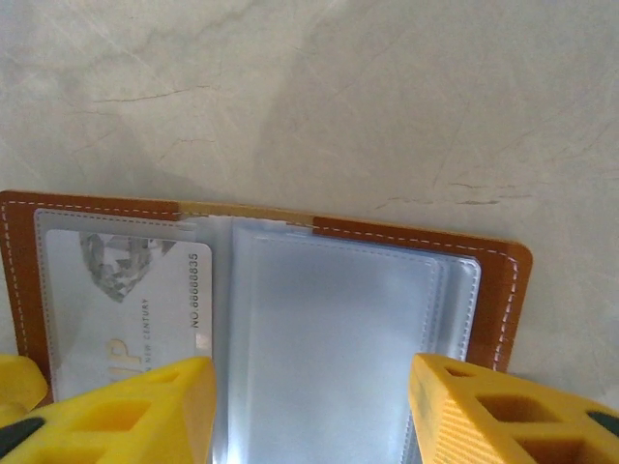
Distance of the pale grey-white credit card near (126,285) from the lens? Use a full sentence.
Seen from the camera, the pale grey-white credit card near (126,285) lies at a depth of 11.9 centimetres.
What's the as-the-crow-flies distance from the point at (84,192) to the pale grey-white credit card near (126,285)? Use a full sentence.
A string stretched from the point at (84,192) to the pale grey-white credit card near (126,285) would measure 4.1 centimetres.
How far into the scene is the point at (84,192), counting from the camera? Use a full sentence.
Seen from the camera, the point at (84,192) lies at a depth of 13.4 centimetres.
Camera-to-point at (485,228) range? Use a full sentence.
From where the picture was taken, the point at (485,228) is about 10.3 centimetres away.
